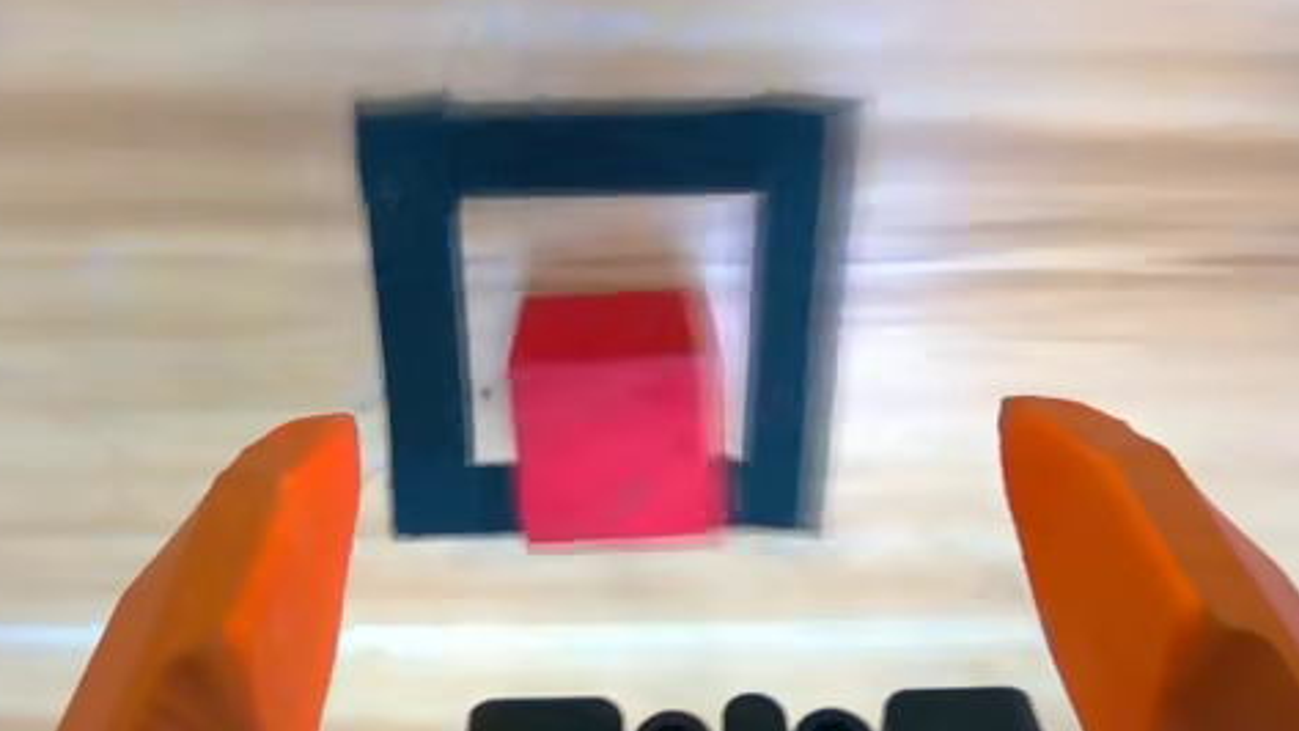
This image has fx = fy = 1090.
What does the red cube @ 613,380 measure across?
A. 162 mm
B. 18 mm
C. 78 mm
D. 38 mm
D
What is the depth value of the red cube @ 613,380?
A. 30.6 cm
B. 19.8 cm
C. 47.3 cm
B
